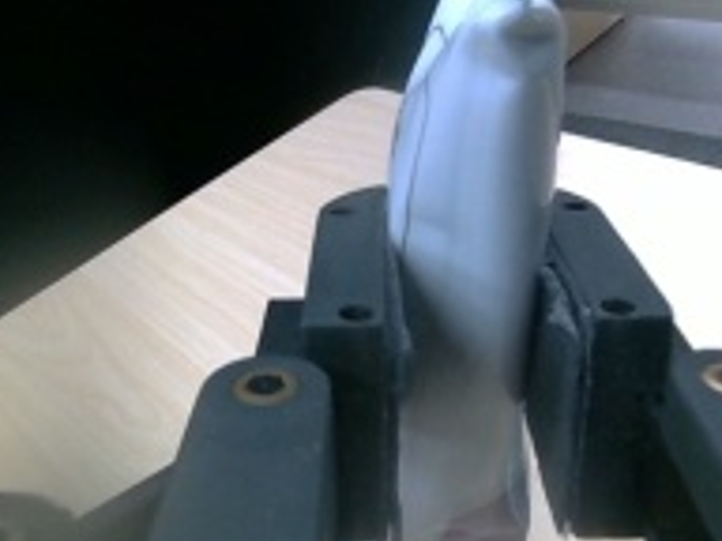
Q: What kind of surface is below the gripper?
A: It's a light wood-grain tabletop with a rounded corner.
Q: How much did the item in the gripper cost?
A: Can't tell from the photo.
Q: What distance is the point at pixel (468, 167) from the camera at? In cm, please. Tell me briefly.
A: About 8.2 cm.
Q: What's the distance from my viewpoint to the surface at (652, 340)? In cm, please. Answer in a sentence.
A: It's roughly 7.7 cm from the lens.
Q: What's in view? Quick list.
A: Dark gripper jaws, a whitish object between them, light wood-look tabletop.
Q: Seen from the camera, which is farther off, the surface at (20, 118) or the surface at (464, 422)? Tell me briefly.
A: The surface at (20, 118), by depth.
